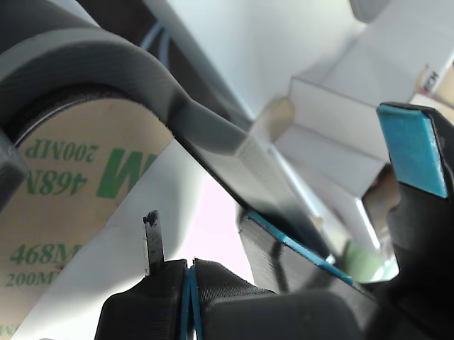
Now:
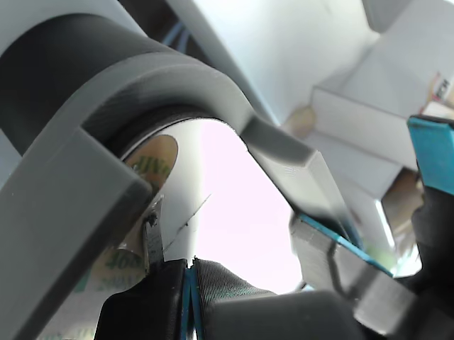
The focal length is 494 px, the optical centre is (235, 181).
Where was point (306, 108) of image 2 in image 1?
[284, 100]
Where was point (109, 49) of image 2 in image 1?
[26, 27]
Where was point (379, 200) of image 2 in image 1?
[359, 198]
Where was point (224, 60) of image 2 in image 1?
[192, 48]
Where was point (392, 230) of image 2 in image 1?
[376, 231]
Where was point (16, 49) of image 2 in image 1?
out of view
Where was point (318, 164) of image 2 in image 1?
[253, 152]
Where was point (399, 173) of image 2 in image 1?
[382, 170]
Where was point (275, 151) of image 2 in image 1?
[204, 136]
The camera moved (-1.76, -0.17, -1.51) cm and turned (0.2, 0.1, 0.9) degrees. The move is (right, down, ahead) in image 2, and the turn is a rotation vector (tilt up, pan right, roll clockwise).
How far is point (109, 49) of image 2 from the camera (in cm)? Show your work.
In image 1: (26, 27)
Lens distortion: too large to triangulate
Depth by eye ≈ 11.0 cm
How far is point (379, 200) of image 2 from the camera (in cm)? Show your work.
In image 1: (359, 198)
Lens distortion: too large to triangulate
Depth by eye ≈ 30.2 cm
